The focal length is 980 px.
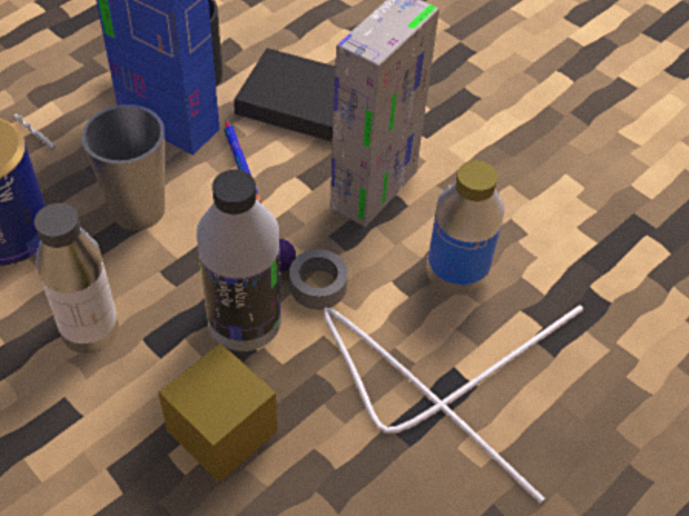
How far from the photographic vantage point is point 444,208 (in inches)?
29.84

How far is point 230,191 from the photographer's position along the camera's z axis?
66.0 centimetres

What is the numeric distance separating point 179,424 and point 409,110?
31.6 cm

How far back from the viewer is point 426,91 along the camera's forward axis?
817mm

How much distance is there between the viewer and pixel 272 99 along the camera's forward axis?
3.030ft

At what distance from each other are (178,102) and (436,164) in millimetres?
243

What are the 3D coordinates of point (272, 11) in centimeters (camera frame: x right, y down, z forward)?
(-7.7, -26.1, 103.4)

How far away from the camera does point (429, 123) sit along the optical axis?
0.939 meters

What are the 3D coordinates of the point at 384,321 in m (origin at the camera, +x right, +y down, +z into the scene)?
(0.033, 0.051, 0.798)

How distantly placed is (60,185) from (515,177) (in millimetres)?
414

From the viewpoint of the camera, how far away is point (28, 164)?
2.520ft

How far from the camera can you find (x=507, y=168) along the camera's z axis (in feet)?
2.975

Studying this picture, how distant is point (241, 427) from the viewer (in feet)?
2.221

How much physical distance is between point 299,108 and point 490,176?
9.73 inches

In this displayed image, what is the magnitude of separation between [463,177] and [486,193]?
0.021m

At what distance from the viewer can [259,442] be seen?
720mm

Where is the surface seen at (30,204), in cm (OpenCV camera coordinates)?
(-25.6, -4.4, 78.4)
